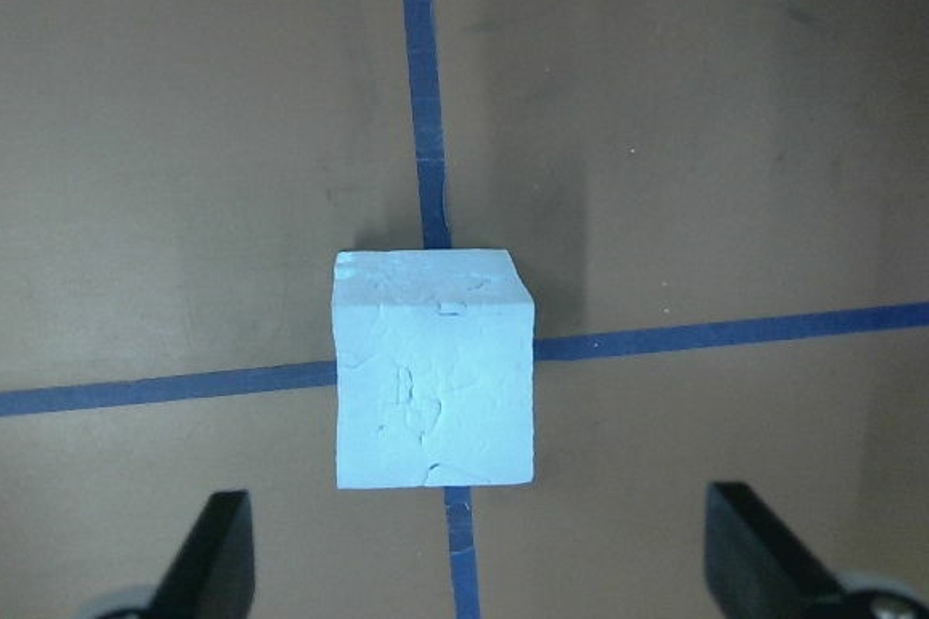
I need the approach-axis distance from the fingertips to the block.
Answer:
About 5.9 cm.
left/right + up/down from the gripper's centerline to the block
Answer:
0.8 cm left and 2.6 cm up.
